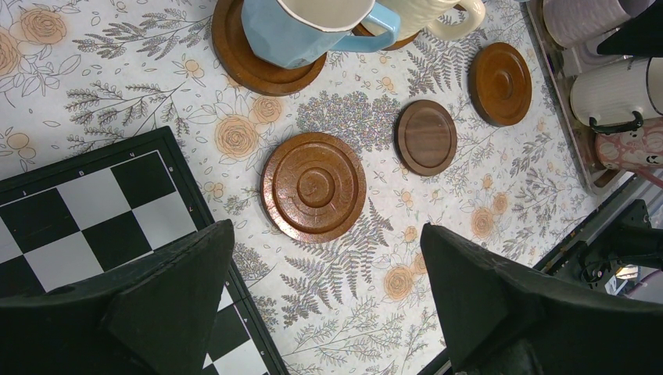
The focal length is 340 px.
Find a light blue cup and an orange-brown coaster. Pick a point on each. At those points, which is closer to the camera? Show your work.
Light blue cup: at (295, 29), depth ≈ 22.0 cm
Orange-brown coaster: at (500, 81), depth ≈ 44.4 cm
Compare the depths: 22.0 < 44.4
Closer to the camera: light blue cup
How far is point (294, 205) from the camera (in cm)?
32.5
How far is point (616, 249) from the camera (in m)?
0.543
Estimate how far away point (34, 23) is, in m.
0.249
